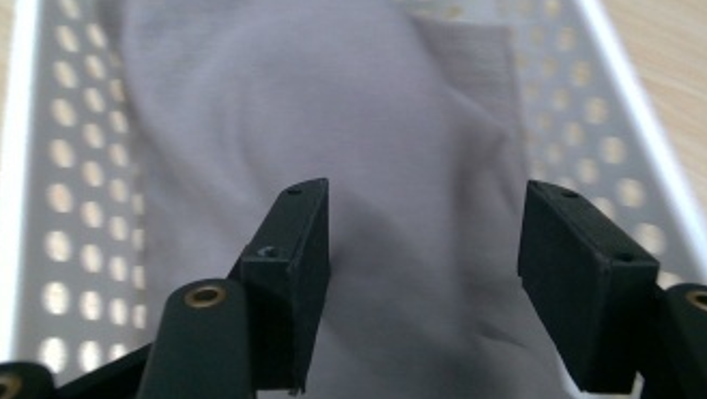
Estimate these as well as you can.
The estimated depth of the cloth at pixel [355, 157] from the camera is 7 inches.
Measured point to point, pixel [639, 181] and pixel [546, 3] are 3 inches apart.
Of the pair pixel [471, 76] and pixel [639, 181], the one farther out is pixel [471, 76].
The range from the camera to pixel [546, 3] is 6 inches.
